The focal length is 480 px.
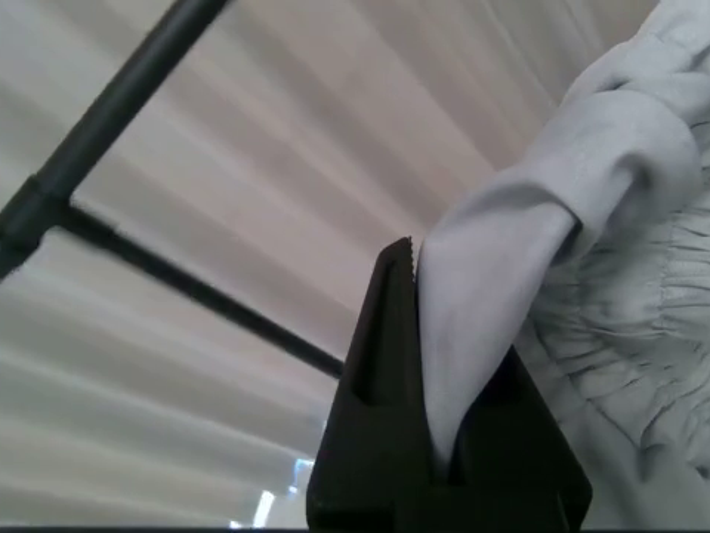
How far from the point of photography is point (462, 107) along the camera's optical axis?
110.6 cm

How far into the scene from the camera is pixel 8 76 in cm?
81.2

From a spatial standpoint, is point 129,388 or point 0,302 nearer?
point 0,302

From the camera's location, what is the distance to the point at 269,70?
0.938 meters

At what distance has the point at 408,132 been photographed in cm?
110.6

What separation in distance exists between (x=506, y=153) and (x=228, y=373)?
0.942m

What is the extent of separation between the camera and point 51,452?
123.8 centimetres

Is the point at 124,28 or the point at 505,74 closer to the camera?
the point at 124,28

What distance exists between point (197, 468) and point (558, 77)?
1441 mm

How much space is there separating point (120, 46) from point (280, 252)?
1.746 feet

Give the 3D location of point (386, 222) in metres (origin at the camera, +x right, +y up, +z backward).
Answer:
(0.082, 0.112, -1.214)

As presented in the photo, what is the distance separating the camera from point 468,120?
112.8cm

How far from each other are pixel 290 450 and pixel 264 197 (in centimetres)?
86.4

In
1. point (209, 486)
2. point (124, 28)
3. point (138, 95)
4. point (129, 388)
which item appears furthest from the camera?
point (209, 486)

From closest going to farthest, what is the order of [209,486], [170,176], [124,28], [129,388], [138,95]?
[138,95]
[124,28]
[170,176]
[129,388]
[209,486]

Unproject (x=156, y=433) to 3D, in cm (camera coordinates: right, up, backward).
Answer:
(-53.9, -45.3, -132.0)

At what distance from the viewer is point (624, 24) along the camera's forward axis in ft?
3.589

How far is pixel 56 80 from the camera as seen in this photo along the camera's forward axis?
83.6 centimetres

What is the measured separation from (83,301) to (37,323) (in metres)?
0.115

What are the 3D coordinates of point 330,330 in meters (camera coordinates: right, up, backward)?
(-0.066, -0.178, -1.339)

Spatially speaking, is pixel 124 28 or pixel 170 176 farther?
pixel 170 176

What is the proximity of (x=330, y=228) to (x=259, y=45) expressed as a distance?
438 millimetres

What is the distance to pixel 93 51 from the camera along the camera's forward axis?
0.828 metres
